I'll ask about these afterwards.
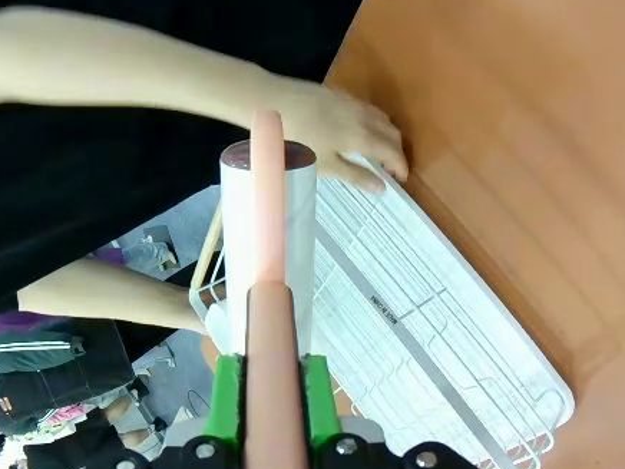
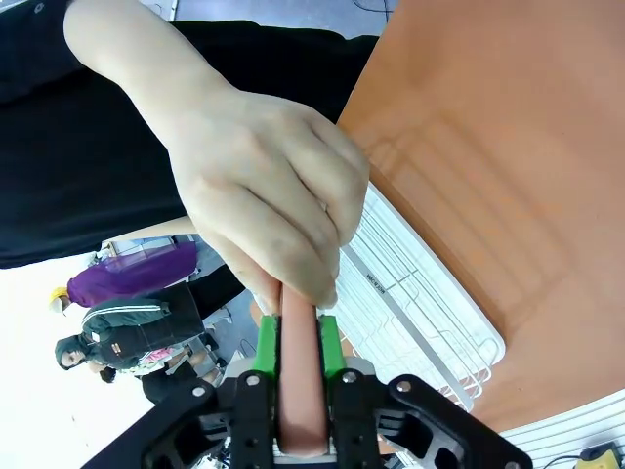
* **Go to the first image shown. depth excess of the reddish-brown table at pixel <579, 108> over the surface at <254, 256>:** 7.4 in
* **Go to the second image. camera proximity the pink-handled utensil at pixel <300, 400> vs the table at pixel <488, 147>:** the pink-handled utensil
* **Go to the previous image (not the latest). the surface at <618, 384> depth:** 16.5 in
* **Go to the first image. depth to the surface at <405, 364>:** 25.1 in
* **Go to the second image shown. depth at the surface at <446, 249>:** 19.3 in
